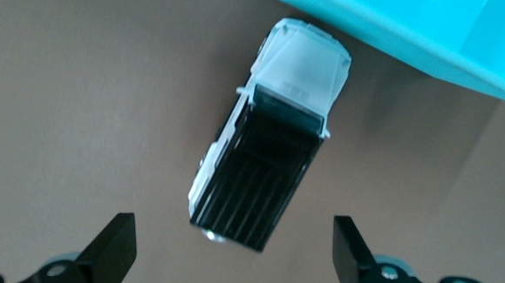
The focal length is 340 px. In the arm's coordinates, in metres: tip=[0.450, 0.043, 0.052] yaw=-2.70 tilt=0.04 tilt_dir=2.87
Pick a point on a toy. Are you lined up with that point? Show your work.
Toy: pixel (270, 138)
Spot straight below the gripper: (237, 210)
Error right in the image ≈ 0.017 m
Error up in the image ≈ 0.039 m
Image right, in the arm's axes = (cos(yaw), sin(yaw)) = (cos(-2.70), sin(-2.70)) = (-0.904, -0.427)
Image up, in the arm's axes = (-sin(yaw), cos(yaw)) = (0.427, -0.904)
Move = error right × image right + error up × image up = 0.017 × (-0.904, -0.427) + 0.039 × (0.427, -0.904) = (0.001, -0.043) m
New position = tip + move = (0.450, 0.043) + (0.001, -0.043) = (0.451, 0.000) m
Distance to move = √(0.001² + (-0.043)²) = 0.043 m
Lined up (within 0.02 m)? 0.043 ≥ 0.02, so no
